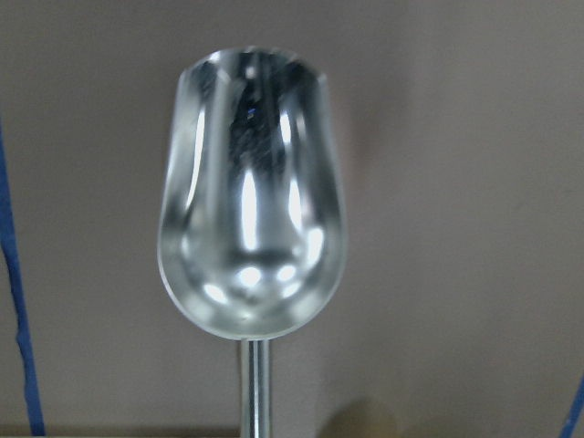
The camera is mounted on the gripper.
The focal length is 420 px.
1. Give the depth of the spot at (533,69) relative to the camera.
Estimated at 8.9 inches.
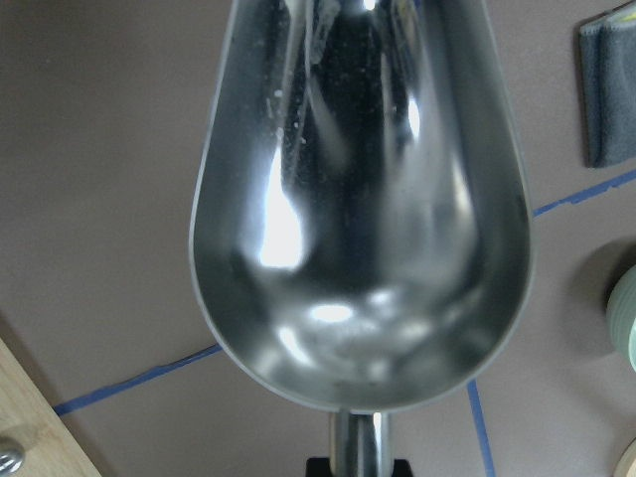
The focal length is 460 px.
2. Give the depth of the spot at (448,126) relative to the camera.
Estimated at 4.6 inches.
